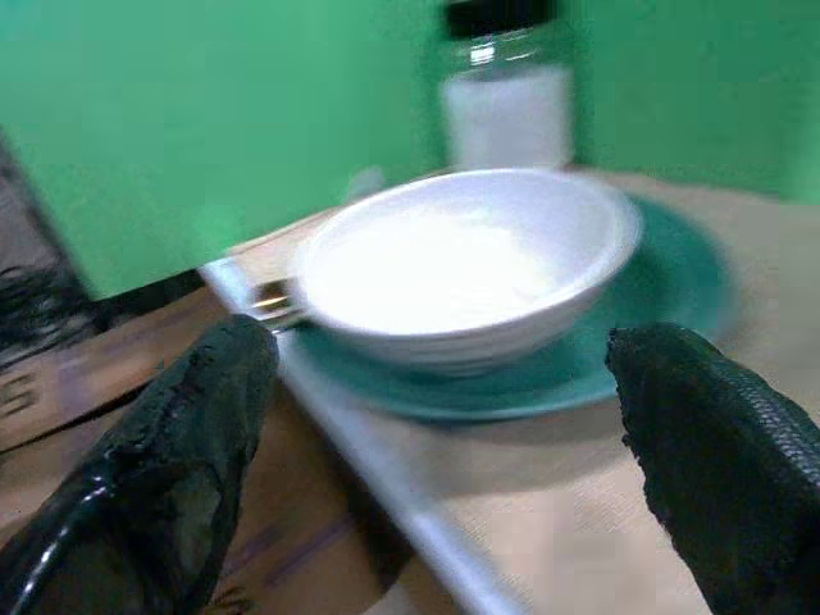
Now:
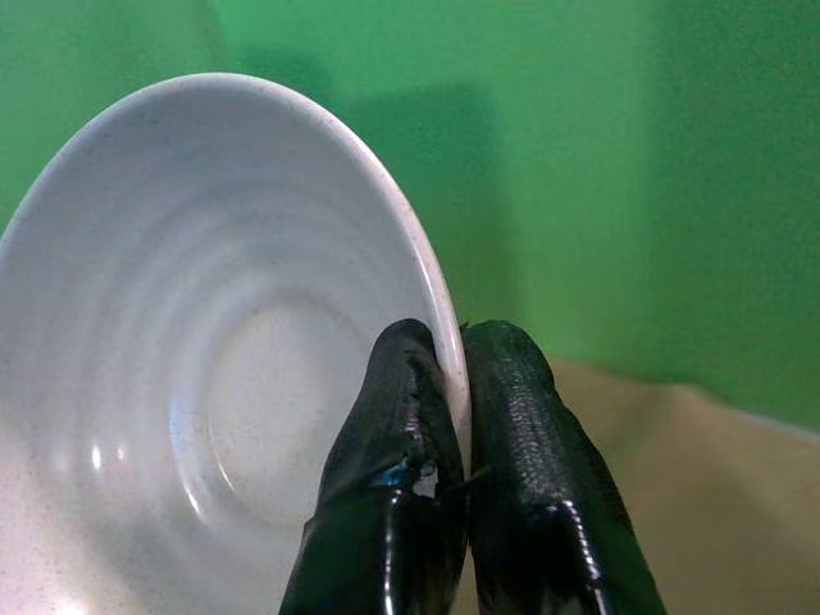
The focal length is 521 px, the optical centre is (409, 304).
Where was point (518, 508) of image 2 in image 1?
on the gripper
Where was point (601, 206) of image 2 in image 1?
out of view
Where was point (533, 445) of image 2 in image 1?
on the gripper
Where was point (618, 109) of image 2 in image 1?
out of view
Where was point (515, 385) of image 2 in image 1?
on the gripper
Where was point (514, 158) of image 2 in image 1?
out of view
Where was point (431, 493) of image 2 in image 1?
on the gripper
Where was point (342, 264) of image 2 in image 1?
out of view
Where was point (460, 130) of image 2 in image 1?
out of view
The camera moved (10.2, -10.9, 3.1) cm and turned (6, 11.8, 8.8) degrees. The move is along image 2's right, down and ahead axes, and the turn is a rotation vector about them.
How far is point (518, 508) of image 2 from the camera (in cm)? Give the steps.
Same point in image 1: it moves with the camera, so can't triangulate
Depth ≈ 5.9 cm
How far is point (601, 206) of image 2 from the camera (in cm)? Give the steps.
Same point in image 1: out of view, so can't triangulate
Depth ≈ 25.8 cm
